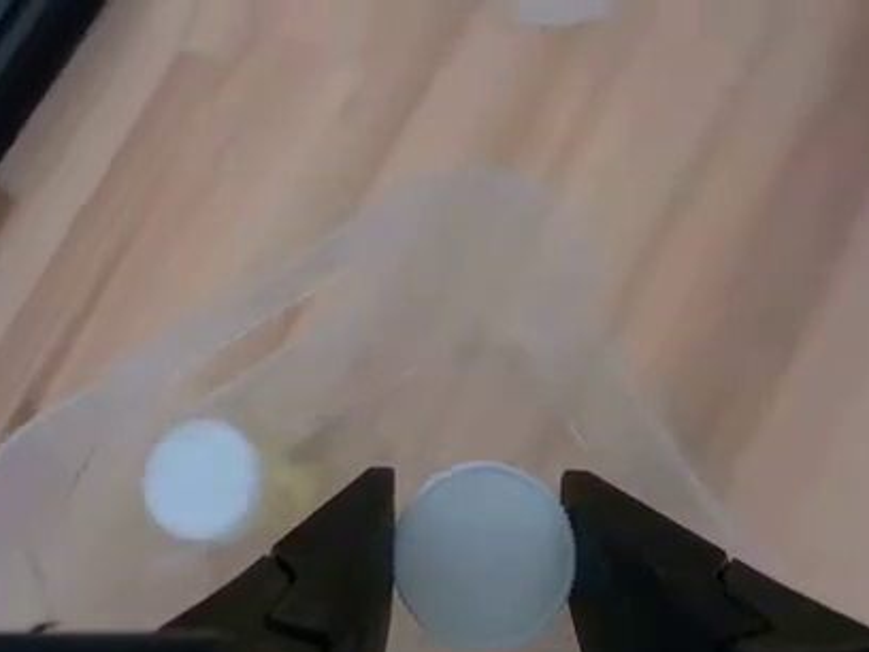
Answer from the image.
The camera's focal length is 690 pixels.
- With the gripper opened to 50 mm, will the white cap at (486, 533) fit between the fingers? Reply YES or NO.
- YES
